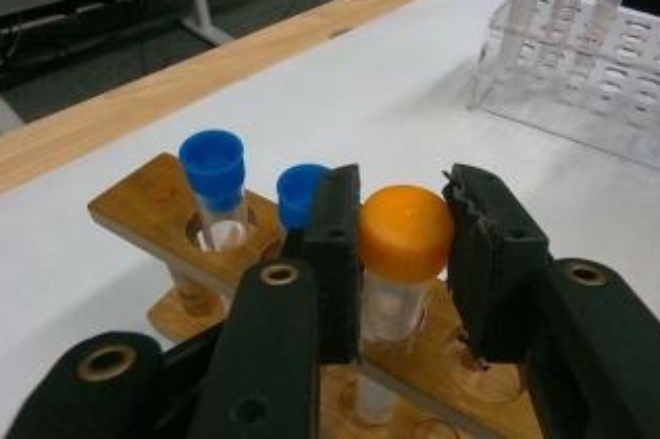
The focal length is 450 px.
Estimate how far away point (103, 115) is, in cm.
36.7
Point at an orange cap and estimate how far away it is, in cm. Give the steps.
Pixel: (407, 225)
Edges: (403, 281), (409, 186)
Span in pixels = sqrt((409 - 403)^2 + (281 - 186)^2) = 95 px
Physical span ≈ 2.0 cm
Depth = focal length * physical span / span in pixels = 450 * 2.0 / 95 = 9.5 cm
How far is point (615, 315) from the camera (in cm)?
5.7
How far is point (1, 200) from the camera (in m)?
0.269
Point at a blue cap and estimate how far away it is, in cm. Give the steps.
Pixel: (298, 179)
Edges: (283, 225), (307, 165)
Span in pixels = sqrt((307 - 283)^2 + (225 - 165)^2) = 65 px
Physical span ≈ 1.5 cm
Depth = focal length * physical span / span in pixels = 450 * 1.5 / 65 = 10.4 cm
